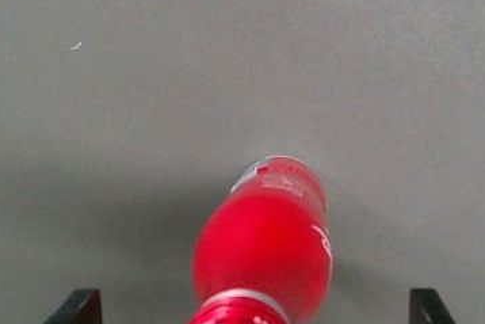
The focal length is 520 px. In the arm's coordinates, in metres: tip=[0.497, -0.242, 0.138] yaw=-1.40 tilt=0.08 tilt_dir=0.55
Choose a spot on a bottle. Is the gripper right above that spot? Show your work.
Bottle: at (260, 254)
Where the gripper would land: (249, 298)
Error right in the image ≈ 0.005 m
Error up in the image ≈ 0.015 m
Image right, in the arm's axes = (cos(yaw), sin(yaw)) = (cos(-1.40), sin(-1.40)) = (0.170, -0.985)
Image up, in the arm's axes = (-sin(yaw), cos(yaw)) = (0.985, 0.170)
Move = error right · image right + error up · image up = 0.005 · (0.170, -0.985) + 0.015 · (0.985, 0.170) = (0.016, -0.002) m
Target = tip + move = (0.497, -0.242) + (0.016, -0.002) = (0.513, -0.244) m
Length of the move = √(0.016² + (-0.002)²) = 0.016 m
Lined up (within 0.02 m)? 0.016 < 0.02, so yes
